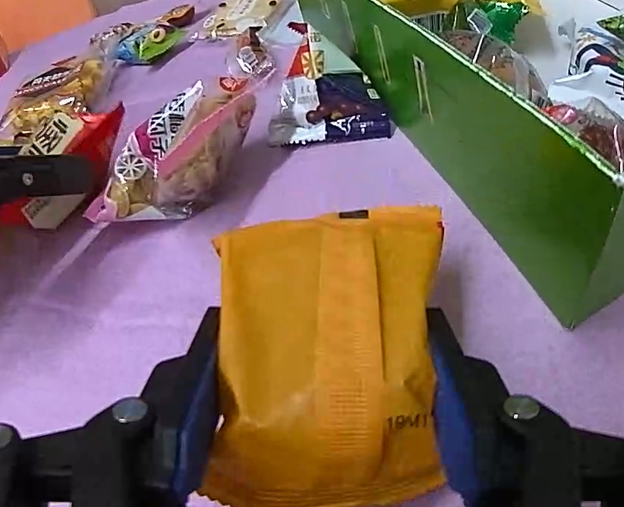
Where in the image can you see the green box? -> x=508, y=172
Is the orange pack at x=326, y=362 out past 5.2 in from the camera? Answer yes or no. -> No.
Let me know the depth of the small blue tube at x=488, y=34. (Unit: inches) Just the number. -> Not in the image.
